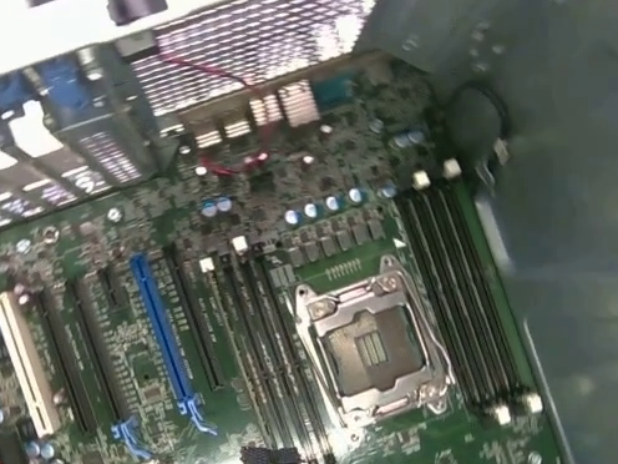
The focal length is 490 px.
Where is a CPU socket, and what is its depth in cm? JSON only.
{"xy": [366, 333], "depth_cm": 30.0}
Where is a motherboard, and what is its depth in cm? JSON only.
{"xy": [292, 290], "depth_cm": 30.1}
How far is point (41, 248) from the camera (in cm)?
29.8
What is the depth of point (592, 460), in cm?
27.8
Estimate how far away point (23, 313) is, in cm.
29.4
